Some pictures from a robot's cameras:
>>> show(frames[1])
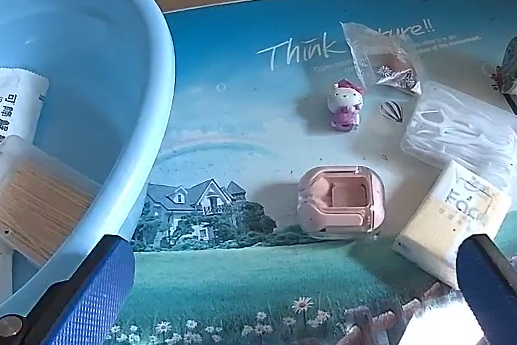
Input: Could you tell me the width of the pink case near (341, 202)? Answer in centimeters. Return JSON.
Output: {"estimate_cm": 4.8}
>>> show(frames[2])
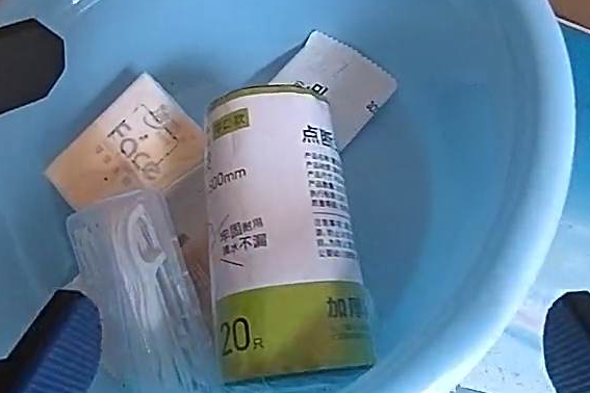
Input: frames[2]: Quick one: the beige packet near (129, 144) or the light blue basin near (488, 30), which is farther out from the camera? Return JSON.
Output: {"estimate": "beige packet"}
